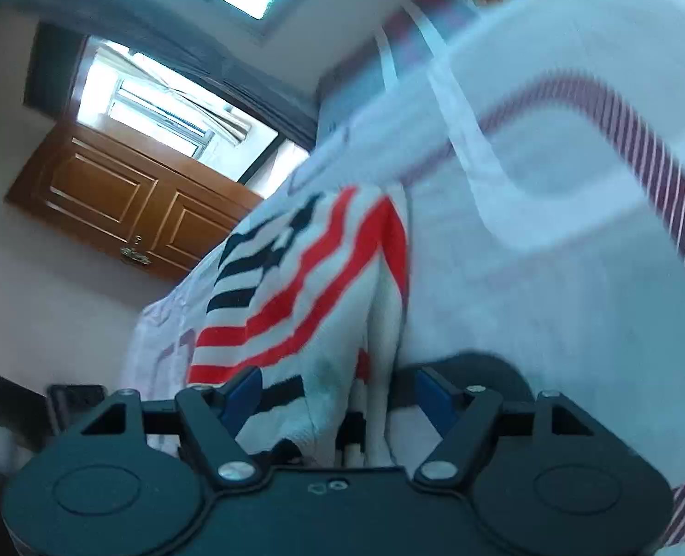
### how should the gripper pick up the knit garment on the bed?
Pinch a raised fold gently and lift slowly so the knit doesn't snag or stretch.

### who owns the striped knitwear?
Can't tell from the photo

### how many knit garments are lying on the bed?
Just one

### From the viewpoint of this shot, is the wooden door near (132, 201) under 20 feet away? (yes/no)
yes

